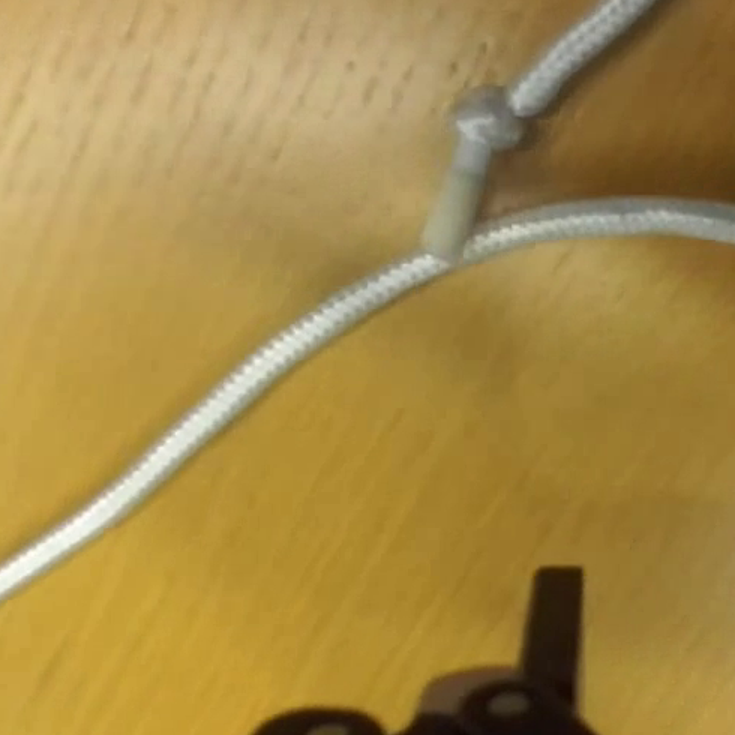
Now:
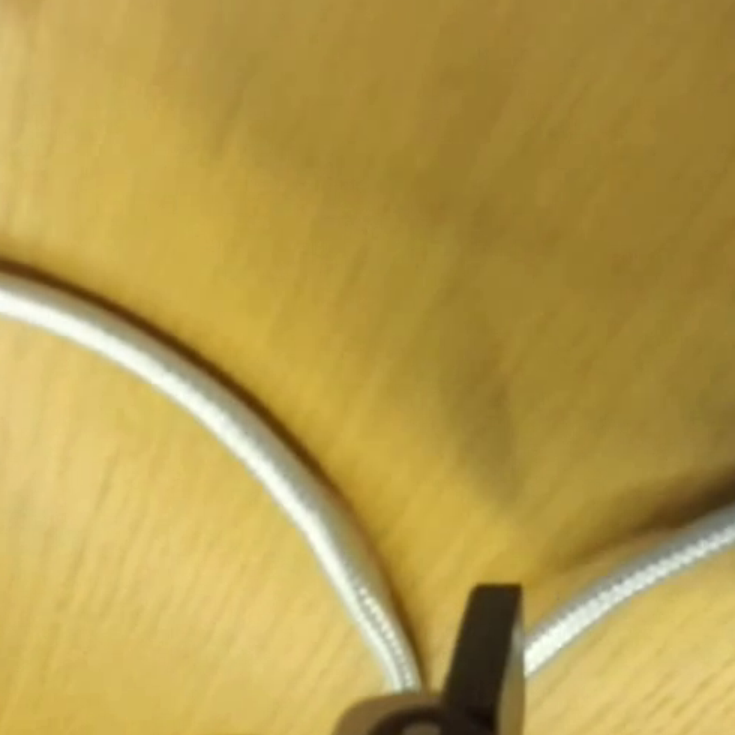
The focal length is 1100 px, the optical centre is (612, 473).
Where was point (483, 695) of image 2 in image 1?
on the gripper
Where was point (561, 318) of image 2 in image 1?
[572, 473]
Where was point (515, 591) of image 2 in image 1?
on the gripper
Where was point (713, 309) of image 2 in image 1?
[685, 455]
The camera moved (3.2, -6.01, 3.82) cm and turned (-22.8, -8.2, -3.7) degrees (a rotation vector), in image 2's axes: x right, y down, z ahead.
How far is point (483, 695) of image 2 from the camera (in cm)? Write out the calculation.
Match in image 1: it moves with the camera, so can't triangulate
Estimated depth ~ 12.7 cm
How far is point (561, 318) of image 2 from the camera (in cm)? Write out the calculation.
Match in image 1: (572, 473)
Lens distortion: small
Corrected for the turn = (572, 473) rotated by (22.8, 8.2, 3.7) degrees = (751, 11)
Shift in y = 11 - 318 = -307 px
Pixels from centre = 11 - 473 = -462 px
Depth = (focal length * move down - pixels from centre * move ahead) / shift = (1100 * (-6.01) - (-462) * 3.82) / (-307) = (-6611 - (-1764.84)) / (-307) = -4846.16 / (-307) = 15.8 cm
